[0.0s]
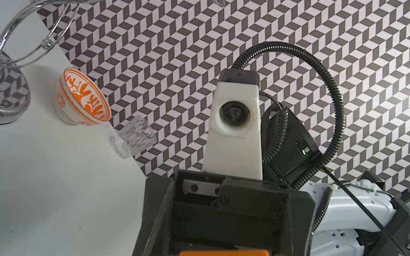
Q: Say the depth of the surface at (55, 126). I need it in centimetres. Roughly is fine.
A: Around 49 centimetres
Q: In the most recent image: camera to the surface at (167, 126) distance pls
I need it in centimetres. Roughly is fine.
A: Around 76 centimetres
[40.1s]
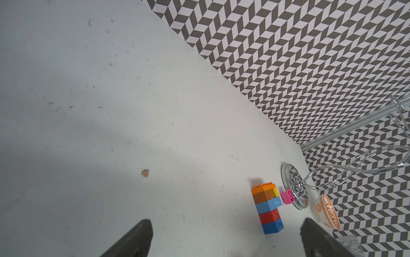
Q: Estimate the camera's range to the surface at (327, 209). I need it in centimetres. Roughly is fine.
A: Around 48 centimetres
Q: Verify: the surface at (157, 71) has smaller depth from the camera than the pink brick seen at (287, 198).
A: Yes
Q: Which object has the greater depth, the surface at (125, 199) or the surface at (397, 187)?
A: The surface at (397, 187)
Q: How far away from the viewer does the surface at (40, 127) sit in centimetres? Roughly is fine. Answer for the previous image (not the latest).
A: Around 46 centimetres
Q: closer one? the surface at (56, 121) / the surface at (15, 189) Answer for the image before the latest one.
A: The surface at (15, 189)
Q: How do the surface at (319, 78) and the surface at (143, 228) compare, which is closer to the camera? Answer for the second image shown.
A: The surface at (143, 228)
